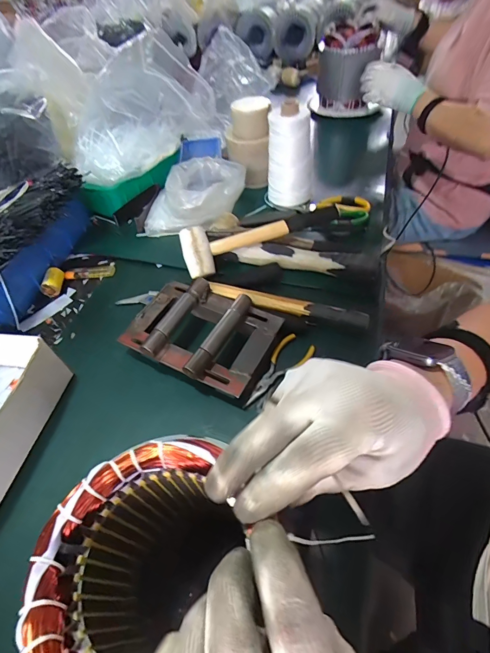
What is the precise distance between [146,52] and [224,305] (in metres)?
0.414

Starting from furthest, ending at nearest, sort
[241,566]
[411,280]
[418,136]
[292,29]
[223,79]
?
[292,29] > [411,280] > [418,136] > [223,79] > [241,566]

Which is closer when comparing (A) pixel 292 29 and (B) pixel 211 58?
(B) pixel 211 58

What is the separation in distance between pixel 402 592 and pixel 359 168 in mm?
962

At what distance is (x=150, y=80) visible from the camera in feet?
1.879

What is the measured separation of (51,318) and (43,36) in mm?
710

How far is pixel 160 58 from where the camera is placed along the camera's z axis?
635 mm

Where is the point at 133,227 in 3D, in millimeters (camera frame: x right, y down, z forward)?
(-224, -198, 696)

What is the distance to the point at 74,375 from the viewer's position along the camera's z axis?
486mm

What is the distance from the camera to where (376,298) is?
0.522 meters

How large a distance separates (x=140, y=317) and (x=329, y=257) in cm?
29.8

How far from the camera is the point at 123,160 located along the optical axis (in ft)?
2.150

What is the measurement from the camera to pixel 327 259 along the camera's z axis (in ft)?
1.749

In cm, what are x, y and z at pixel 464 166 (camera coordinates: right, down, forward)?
(56.4, -41.2, 89.0)

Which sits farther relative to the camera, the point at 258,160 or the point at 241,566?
the point at 258,160

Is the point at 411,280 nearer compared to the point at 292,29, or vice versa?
the point at 411,280

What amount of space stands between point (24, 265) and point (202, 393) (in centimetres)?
38.8

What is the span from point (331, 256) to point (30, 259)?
1.633ft

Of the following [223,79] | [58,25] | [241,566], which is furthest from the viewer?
[58,25]

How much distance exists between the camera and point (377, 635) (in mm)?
432

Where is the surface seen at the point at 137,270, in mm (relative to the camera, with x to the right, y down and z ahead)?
(-192, -100, 614)

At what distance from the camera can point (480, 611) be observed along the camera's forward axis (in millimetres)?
351

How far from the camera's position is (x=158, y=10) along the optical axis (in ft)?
5.086
